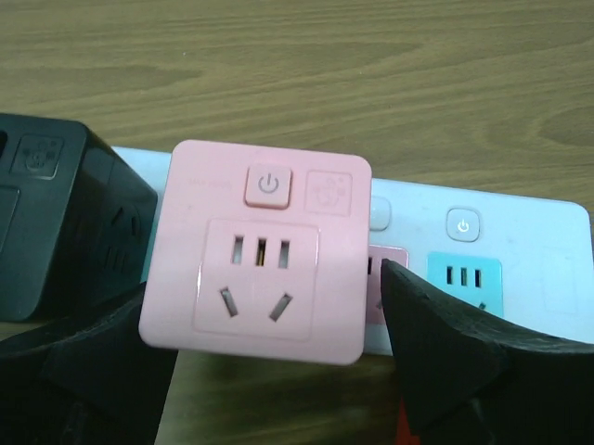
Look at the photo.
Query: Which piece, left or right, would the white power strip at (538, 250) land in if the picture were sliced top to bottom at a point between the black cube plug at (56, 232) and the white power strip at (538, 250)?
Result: right
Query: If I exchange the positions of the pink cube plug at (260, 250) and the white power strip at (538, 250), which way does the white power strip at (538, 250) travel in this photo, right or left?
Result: left
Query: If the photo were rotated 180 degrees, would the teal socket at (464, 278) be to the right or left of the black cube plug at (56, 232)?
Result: left
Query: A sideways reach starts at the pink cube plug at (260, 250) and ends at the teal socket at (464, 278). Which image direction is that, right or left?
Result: right
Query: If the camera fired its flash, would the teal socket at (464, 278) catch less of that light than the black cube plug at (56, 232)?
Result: yes
